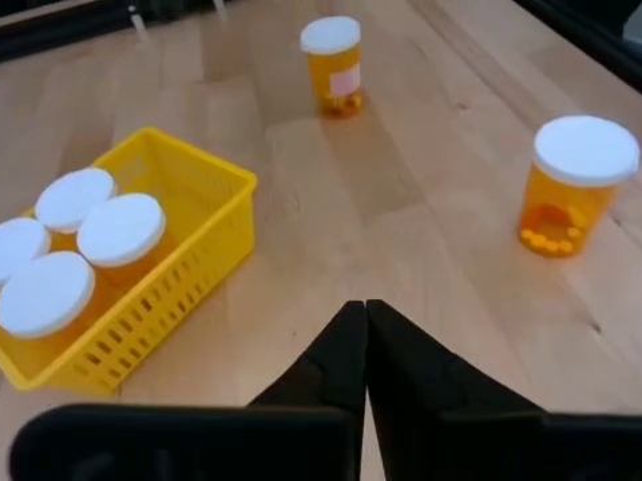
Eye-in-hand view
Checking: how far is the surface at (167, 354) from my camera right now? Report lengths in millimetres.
242 mm
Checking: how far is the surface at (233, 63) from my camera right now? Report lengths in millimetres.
453 mm
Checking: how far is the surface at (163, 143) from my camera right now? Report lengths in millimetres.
283 mm
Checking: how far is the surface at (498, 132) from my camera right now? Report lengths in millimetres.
321 mm
